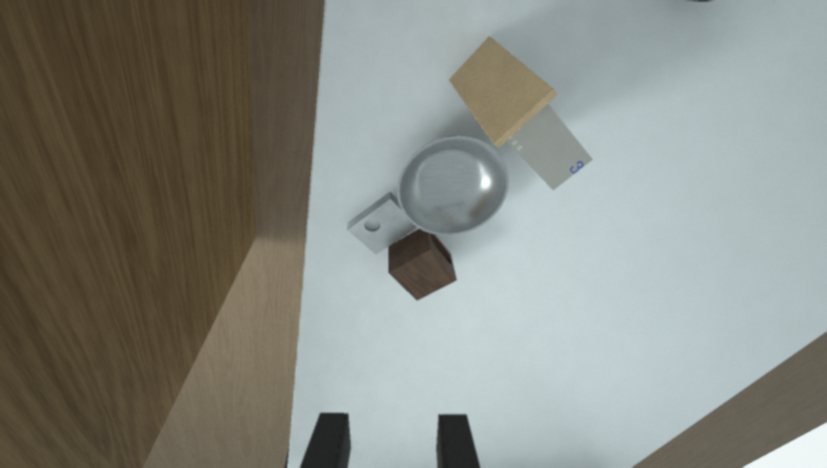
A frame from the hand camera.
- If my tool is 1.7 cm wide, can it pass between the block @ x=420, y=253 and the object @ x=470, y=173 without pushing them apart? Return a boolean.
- False
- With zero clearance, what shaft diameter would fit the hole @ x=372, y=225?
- Approximately 2.0 cm
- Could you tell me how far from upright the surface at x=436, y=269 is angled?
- Approximately 90 deg
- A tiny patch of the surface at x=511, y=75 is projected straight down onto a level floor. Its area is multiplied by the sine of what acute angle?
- Approximately 11 deg
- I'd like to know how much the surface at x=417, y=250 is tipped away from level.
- Approximately 89 deg
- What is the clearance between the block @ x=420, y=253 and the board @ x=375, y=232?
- Approximately 1.0 cm
